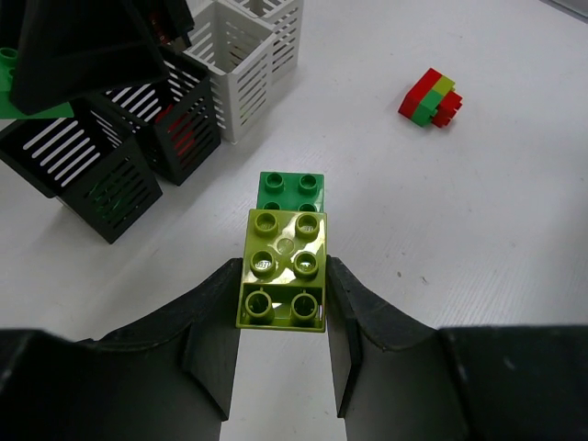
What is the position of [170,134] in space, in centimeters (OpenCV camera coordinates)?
(-11.5, -8.3, 32.6)

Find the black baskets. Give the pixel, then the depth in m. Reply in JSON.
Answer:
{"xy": [102, 179], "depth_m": 0.300}

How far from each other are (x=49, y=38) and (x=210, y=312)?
156 millimetres

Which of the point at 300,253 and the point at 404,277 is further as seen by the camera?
the point at 404,277

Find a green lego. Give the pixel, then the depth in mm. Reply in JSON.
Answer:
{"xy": [290, 187], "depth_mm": 150}

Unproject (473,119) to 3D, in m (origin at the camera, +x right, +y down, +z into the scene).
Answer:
(0.237, -0.141, 0.477)

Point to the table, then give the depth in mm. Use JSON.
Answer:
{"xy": [459, 239], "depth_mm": 404}

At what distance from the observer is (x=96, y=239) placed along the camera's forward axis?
1.199 ft

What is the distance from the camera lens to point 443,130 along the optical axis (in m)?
0.464

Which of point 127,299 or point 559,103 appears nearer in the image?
point 127,299

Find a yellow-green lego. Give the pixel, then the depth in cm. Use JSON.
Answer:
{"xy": [285, 257], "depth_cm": 13.4}

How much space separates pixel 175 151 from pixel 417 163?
0.281m

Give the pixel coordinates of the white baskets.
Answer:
[243,60]

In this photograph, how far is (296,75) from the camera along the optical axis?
18.86 inches

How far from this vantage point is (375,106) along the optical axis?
470 millimetres

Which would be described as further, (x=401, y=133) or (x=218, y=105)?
(x=401, y=133)

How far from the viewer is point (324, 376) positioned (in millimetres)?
334

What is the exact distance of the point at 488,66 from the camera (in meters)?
0.522

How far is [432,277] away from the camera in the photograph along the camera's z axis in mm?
382

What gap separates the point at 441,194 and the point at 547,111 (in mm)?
227

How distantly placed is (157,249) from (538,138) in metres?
0.499

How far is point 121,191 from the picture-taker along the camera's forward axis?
32.7 centimetres
